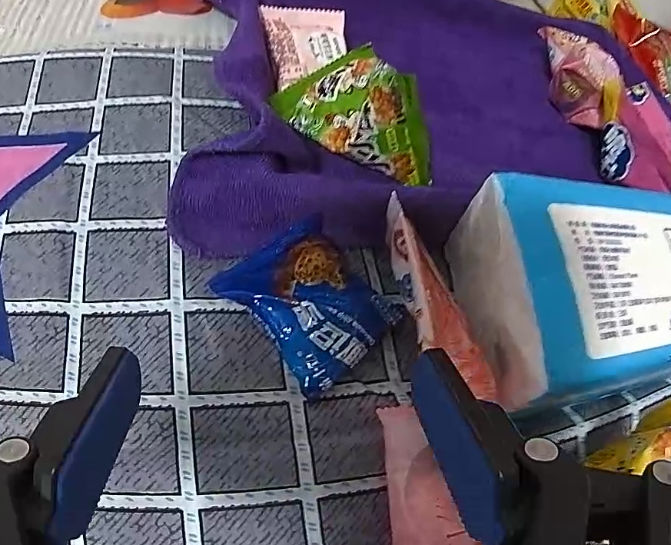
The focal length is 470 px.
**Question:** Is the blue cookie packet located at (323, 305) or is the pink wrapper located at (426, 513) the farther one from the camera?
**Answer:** The blue cookie packet

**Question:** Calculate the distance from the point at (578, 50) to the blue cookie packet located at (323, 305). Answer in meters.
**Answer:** About 0.260 m

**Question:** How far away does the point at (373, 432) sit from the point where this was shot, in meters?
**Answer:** About 0.174 m

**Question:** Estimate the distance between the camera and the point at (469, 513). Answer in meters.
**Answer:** About 0.079 m

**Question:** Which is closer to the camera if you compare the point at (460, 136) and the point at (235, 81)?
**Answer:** The point at (235, 81)

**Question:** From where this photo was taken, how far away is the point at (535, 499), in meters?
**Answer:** About 0.068 m

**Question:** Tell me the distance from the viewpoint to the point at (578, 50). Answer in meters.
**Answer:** About 0.272 m

